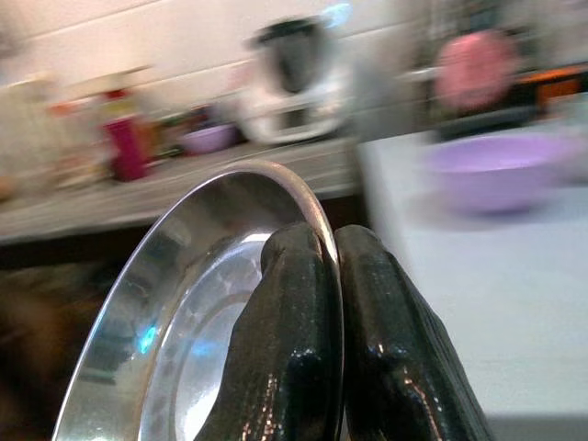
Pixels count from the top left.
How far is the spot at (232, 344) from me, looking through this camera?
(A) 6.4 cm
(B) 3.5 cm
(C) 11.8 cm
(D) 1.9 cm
A
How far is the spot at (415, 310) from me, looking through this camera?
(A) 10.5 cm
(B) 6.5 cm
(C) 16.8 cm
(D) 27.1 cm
B
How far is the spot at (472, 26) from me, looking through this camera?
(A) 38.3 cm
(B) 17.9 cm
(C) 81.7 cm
C
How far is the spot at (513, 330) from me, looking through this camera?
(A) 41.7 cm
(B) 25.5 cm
B
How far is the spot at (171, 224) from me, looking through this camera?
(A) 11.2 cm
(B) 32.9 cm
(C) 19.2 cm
C
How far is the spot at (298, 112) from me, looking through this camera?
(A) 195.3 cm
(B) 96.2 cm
B
